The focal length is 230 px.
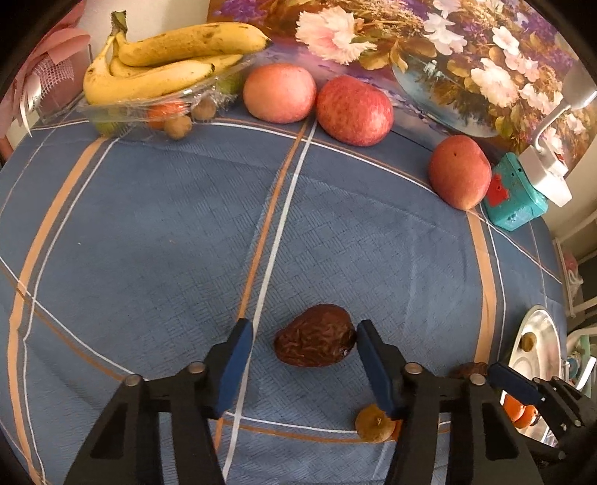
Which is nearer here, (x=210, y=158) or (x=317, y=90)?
(x=210, y=158)

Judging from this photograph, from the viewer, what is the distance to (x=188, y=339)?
117mm

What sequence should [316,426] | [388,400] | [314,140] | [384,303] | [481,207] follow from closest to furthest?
[388,400], [316,426], [384,303], [314,140], [481,207]

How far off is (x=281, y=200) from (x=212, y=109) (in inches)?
4.81

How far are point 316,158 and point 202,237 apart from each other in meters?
0.11

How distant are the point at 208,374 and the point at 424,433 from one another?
7.4 cm

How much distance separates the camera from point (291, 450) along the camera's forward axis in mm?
104

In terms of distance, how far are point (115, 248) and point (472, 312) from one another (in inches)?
11.50

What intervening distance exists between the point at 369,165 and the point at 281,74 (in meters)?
0.12

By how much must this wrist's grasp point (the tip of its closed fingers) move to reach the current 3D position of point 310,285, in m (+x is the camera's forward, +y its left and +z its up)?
(0.013, -0.006, 0.020)

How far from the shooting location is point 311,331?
11.2cm

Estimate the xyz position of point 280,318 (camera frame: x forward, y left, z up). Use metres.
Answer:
(0.133, 0.013, -0.033)

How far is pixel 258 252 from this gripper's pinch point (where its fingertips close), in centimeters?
5.1

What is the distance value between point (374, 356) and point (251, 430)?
8.6 cm

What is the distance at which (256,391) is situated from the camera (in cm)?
11.5

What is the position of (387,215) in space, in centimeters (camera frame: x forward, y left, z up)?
(17.5, -6.9, 3.8)

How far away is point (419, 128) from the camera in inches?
8.84

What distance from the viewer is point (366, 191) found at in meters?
0.18

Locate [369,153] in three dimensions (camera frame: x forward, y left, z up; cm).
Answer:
(20.4, -6.7, 10.8)

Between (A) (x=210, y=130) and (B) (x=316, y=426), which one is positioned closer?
(B) (x=316, y=426)

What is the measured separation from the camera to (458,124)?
0.657 ft

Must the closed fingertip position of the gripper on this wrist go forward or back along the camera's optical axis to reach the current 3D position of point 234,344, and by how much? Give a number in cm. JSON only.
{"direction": "back", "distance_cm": 4.0}

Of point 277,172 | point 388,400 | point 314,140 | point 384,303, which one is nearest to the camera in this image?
point 388,400

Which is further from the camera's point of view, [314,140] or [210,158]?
[314,140]

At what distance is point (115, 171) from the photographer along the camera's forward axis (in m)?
0.14

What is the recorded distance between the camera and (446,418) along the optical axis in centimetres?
12.6

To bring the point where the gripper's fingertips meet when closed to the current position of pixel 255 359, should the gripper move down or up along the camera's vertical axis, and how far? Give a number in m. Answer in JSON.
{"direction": "down", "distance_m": 0.021}
